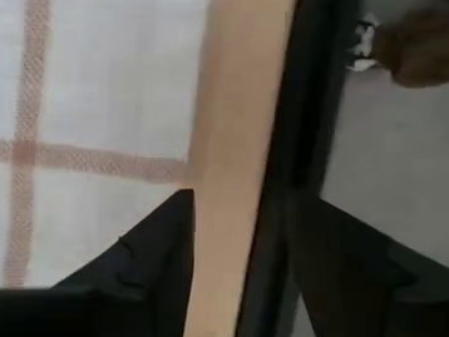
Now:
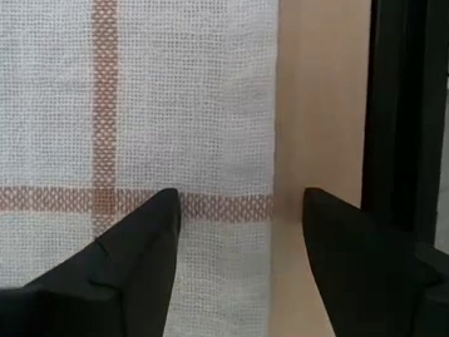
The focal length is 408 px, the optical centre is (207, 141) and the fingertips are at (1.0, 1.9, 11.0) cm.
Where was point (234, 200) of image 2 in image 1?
[151, 158]
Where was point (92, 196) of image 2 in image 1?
[12, 146]
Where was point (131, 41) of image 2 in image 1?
out of view
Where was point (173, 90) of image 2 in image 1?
[104, 53]
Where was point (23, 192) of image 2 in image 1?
out of view
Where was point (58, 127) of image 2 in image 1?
out of view
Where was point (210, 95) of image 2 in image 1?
[139, 62]
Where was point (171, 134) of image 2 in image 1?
[97, 95]
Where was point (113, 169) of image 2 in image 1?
[36, 123]
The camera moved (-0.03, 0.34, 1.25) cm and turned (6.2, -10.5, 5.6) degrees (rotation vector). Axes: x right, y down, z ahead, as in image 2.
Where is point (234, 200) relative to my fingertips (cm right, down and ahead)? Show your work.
Same point in image 1: (151, 158)
Lens distortion: small
Without the rotation = (151, 158) rotated by (-6.2, 10.5, -5.6) degrees = (230, 204)
Shift in x = 230 - 234 = -4 px, too small to triangulate
Depth ≈ 11.3 cm
Right of the camera = (x - centre x) * depth / focal length = (234 - 207) * 11.3 / 408 = 0.7 cm
Down from the camera = (y - centre y) * depth / focal length = (200 - 141) * 11.3 / 408 = 1.6 cm
From the fingertips = (right, down, depth) - fingertips = (0.7, 1.6, 11.3) - (1.0, 1.9, 11.0) = (-0.3, -0.3, 0.3) cm
Is that point where the fingertips would close? yes
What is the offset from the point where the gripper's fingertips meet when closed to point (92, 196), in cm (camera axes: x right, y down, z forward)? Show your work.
Same point in image 1: (12, 146)
Lens distortion: small
Without the rotation = (12, 146) rotated by (-6.2, 10.5, -5.6) degrees = (99, 203)
Shift in x = 99 - 92 = 7 px, too small to triangulate
Depth ≈ 11.2 cm
Right of the camera = (x - centre x) * depth / focal length = (92 - 207) * 11.2 / 408 = -3.2 cm
Down from the camera = (y - centre y) * depth / focal length = (196 - 141) * 11.2 / 408 = 1.5 cm
From the fingertips = (right, down, depth) - fingertips = (-3.2, 1.5, 11.2) - (1.0, 1.9, 11.0) = (-4.2, -0.4, 0.2) cm
Is that point where the fingertips would close? maybe
